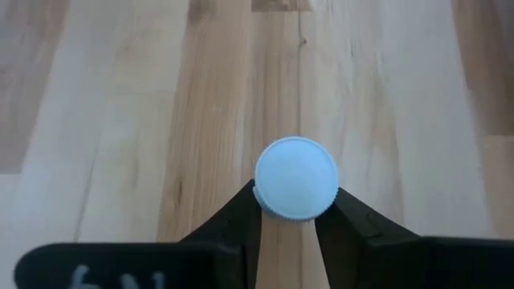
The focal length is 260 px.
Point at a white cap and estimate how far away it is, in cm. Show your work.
Pixel: (296, 177)
Edges: (255, 174), (339, 182)
Size in pixels = sqrt((339 - 255)^2 + (182 - 174)^2) = 84 px
Physical size ≈ 2.5 cm
Distance from the camera = focal length * physical size / size in pixels = 260 * 2.5 / 84 = 7.7 cm
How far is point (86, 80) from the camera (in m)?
0.167
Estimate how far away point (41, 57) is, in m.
0.174
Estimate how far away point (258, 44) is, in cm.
16.8
